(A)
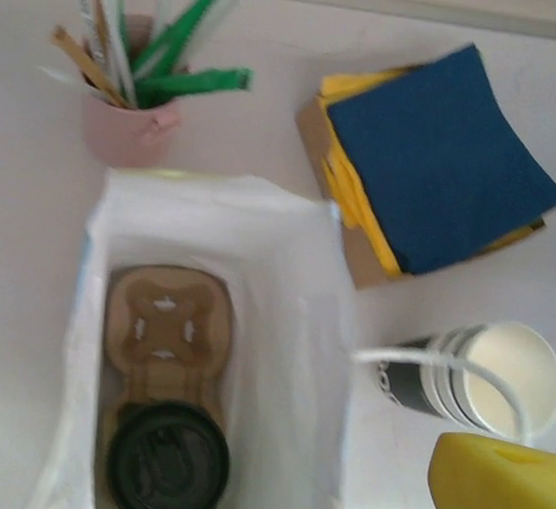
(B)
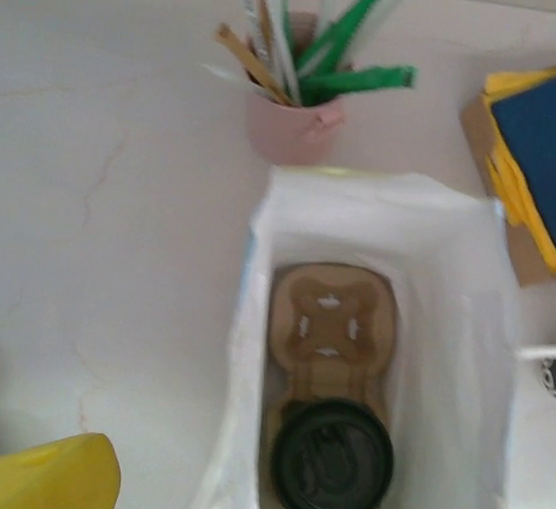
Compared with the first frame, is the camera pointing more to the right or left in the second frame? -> Left.
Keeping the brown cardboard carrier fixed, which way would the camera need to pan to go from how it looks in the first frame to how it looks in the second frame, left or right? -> Left.
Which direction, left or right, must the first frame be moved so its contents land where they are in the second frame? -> Right.
